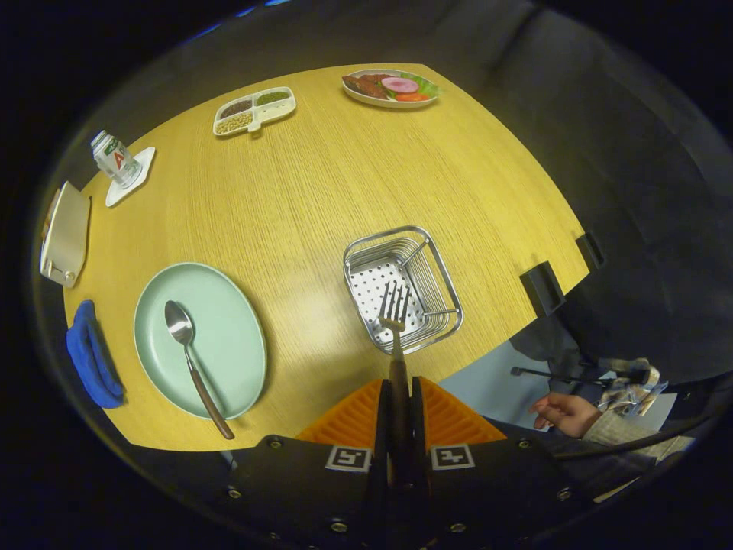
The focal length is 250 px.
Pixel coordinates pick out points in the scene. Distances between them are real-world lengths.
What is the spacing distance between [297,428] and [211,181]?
1.359 ft

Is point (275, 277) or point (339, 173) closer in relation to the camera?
point (275, 277)

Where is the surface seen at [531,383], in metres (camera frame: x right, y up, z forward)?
(0.912, -0.727, 1.037)

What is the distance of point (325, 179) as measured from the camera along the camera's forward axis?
1.062ft

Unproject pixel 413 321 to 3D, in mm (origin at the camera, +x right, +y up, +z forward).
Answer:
(53, -62, 277)

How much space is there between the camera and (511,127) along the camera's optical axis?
414 millimetres

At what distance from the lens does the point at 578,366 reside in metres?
1.03

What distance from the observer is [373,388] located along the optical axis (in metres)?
0.12

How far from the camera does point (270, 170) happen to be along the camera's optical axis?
320 millimetres

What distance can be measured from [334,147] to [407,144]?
123mm

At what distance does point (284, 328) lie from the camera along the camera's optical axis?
262mm

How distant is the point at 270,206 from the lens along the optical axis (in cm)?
30.4

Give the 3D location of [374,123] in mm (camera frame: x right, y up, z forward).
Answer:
(1, 319, 370)

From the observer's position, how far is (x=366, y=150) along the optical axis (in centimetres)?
34.7

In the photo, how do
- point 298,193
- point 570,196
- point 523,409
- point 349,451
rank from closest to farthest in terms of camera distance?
point 349,451
point 298,193
point 570,196
point 523,409

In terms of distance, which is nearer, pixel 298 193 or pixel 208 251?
pixel 208 251

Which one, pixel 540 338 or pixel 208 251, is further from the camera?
pixel 540 338

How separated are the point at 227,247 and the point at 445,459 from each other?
325mm

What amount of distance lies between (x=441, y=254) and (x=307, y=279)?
0.558 ft

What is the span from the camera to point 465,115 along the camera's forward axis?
0.41 m

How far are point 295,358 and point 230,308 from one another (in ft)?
0.32

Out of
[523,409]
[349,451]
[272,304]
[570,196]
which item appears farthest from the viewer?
[523,409]

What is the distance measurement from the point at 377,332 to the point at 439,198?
22.9 centimetres
